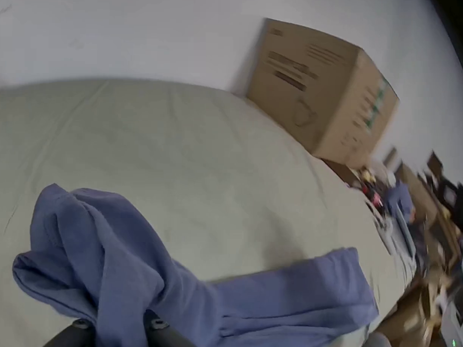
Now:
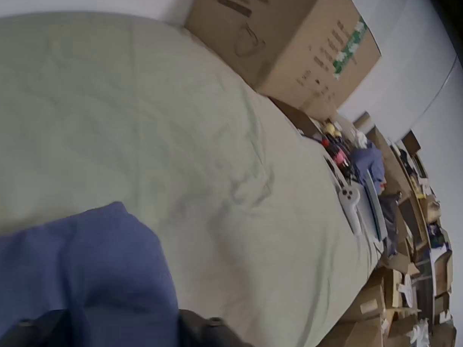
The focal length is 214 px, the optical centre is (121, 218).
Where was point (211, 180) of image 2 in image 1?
[308, 227]
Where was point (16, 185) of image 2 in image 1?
[221, 229]
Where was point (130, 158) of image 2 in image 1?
[270, 215]
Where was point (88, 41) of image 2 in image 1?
[200, 120]
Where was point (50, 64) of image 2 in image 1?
[189, 140]
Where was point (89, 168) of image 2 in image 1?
[254, 221]
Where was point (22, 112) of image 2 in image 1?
[197, 179]
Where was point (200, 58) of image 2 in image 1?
[273, 133]
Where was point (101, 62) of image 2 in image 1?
[222, 143]
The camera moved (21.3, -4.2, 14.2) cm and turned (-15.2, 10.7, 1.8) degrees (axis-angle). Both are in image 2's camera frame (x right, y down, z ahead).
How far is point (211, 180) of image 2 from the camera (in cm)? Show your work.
Same point in image 1: (308, 227)
Lens distortion: too large to triangulate
Estimated depth ≈ 26.4 cm
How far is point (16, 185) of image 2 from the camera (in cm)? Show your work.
Same point in image 1: (221, 229)
Lens distortion: too large to triangulate
Estimated depth ≈ 20.9 cm
